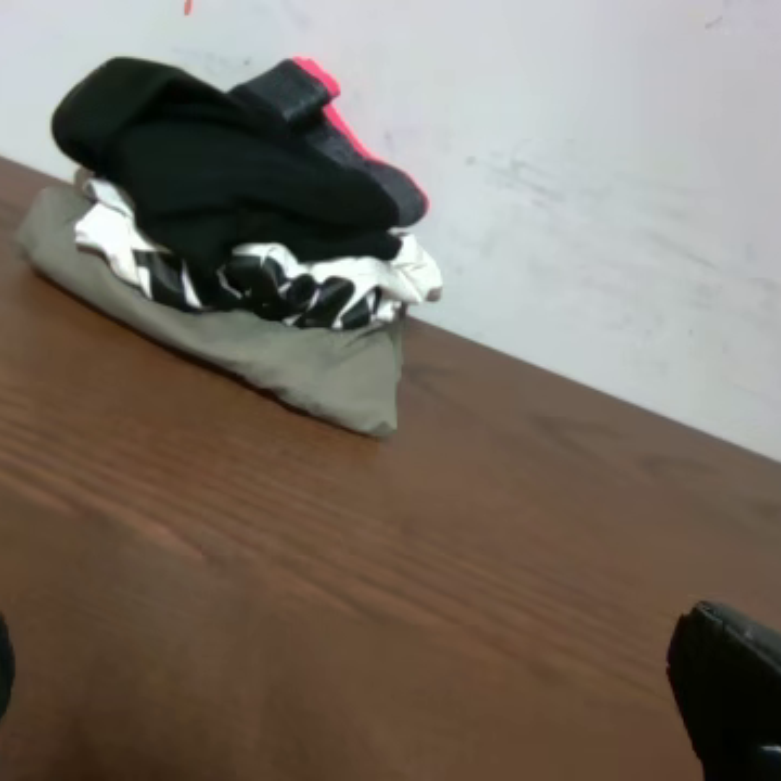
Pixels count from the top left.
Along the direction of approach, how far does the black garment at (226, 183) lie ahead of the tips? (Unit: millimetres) ~354 millimetres
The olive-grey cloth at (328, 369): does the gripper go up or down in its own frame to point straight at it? down
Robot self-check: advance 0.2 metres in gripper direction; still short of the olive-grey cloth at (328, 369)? yes
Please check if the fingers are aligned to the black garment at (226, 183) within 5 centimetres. no
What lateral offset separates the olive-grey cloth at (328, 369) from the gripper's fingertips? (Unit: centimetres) left: 1.0 centimetres
